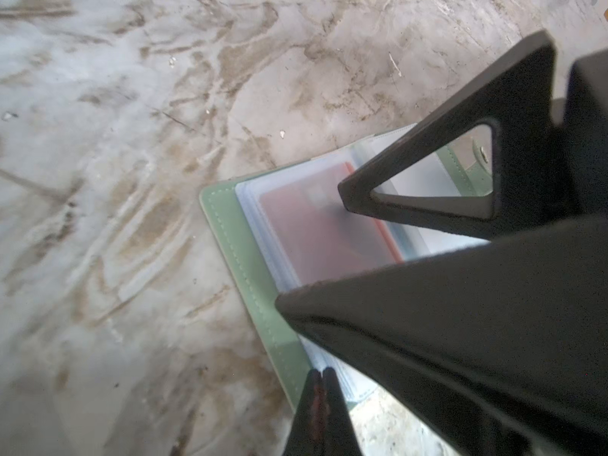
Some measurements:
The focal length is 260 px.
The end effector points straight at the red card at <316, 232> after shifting 0.1 cm left and 3.8 cm up.
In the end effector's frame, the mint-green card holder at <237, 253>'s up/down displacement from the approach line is 3.4 cm up.
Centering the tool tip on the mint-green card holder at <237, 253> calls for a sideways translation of 3.4 cm left.
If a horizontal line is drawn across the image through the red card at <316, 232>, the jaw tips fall below it.
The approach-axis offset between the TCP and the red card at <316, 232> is 4.5 cm.
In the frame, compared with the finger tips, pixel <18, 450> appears lower.
